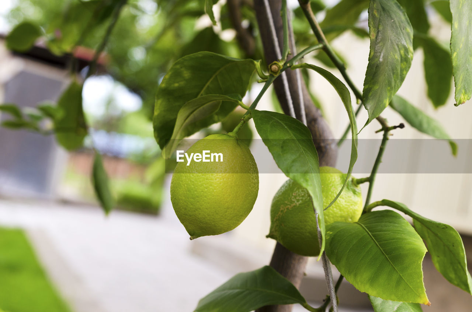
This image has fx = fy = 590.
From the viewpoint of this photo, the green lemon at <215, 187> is 16.2 in away.
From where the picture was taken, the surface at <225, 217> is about 16.3 in away.
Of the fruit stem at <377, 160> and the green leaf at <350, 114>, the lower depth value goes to the green leaf.
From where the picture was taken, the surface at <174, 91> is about 18.9 in away.
